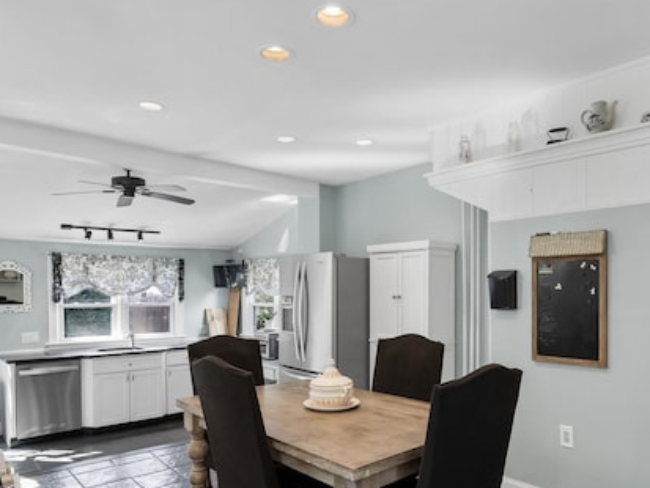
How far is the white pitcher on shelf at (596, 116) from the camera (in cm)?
286.7
